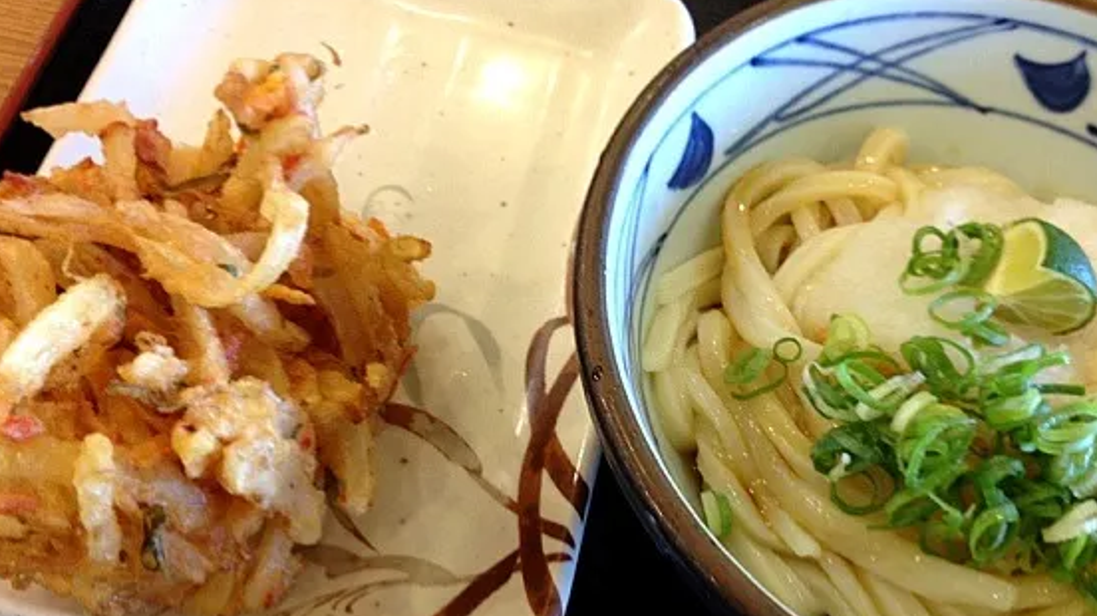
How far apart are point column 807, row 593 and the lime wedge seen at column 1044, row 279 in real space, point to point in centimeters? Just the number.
9.7
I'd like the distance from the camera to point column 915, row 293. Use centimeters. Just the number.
45.2
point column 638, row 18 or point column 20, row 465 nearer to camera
point column 20, row 465
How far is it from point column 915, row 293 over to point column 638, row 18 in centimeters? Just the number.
17.0
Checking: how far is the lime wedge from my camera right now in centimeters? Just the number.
44.0
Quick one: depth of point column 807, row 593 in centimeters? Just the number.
43.7
